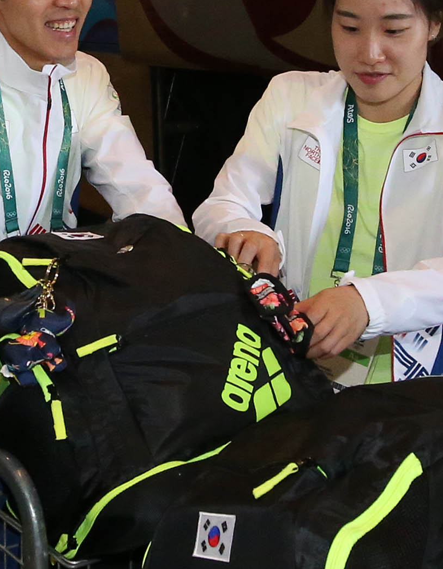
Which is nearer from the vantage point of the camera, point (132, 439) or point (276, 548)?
point (276, 548)

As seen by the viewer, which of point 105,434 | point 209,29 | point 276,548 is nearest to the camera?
point 276,548

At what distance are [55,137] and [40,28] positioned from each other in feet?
0.77

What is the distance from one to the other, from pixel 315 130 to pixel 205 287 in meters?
0.76

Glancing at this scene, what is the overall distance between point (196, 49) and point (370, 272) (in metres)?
3.67

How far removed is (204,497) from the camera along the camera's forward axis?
1.34 metres

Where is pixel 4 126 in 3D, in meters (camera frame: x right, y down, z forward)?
(-0.43, -0.32, 2.19)

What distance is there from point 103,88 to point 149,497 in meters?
1.19

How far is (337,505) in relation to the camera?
1.29 m

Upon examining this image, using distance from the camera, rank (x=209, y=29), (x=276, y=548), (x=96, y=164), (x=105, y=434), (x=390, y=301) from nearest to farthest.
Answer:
(x=276, y=548) < (x=105, y=434) < (x=390, y=301) < (x=96, y=164) < (x=209, y=29)

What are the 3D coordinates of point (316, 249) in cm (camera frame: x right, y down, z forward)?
(20, -8, 239)

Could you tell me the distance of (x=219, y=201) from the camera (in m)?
2.34

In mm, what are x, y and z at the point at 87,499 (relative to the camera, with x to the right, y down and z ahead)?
(-178, 283, 1467)

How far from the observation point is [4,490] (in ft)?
5.48

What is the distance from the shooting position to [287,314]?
68.4 inches

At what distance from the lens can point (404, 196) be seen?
230 centimetres

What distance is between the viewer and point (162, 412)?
1.53m

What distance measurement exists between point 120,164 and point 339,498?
121cm

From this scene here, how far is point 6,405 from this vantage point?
5.02 feet

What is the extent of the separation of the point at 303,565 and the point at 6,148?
1.23 m

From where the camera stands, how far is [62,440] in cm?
147

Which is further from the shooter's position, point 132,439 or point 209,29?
point 209,29

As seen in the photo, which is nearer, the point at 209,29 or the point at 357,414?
the point at 357,414
